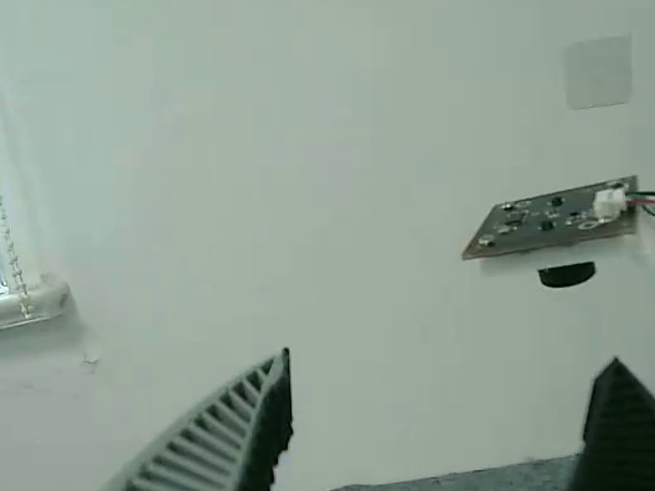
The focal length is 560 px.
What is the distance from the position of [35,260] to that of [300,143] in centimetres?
30.3

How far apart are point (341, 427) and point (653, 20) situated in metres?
0.48

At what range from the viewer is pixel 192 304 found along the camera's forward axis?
1.899 feet

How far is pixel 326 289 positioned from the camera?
1.828 feet

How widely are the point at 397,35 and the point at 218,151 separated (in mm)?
202

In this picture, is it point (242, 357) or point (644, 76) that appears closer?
point (644, 76)

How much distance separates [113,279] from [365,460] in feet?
1.05

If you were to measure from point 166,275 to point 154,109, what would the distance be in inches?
6.50

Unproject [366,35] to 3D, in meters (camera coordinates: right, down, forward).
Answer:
(0.036, -0.195, 0.527)

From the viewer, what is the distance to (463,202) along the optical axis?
0.53 metres

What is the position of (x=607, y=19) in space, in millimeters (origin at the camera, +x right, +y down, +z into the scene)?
(248, -200, 496)

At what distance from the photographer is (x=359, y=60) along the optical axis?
1.740 ft

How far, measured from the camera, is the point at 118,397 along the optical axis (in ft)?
1.97

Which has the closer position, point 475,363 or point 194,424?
point 194,424

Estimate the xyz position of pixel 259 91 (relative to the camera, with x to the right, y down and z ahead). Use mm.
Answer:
(-65, -148, 547)

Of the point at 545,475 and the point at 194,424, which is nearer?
the point at 194,424

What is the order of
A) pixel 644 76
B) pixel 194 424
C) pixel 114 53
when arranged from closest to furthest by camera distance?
pixel 194 424, pixel 644 76, pixel 114 53

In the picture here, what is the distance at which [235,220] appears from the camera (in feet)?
1.85

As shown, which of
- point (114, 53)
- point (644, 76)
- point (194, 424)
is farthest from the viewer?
point (114, 53)

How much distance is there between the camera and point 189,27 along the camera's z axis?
0.55m

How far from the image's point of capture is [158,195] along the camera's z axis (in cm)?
57.3

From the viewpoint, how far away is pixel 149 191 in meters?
0.57

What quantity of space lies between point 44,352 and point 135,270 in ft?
0.46
